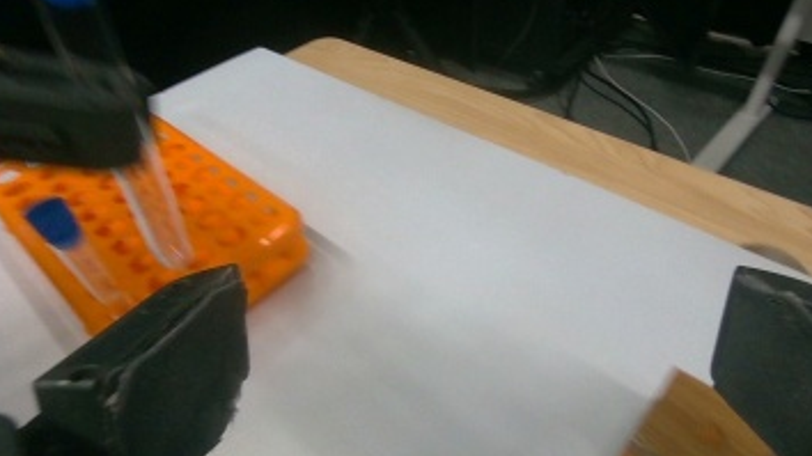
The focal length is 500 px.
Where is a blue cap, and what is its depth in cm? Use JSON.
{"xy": [49, 216], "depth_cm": 20.6}
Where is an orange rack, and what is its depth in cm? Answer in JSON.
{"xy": [244, 228], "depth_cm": 29.5}
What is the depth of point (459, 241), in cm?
34.4
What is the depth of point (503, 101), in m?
0.504
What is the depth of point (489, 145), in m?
0.419
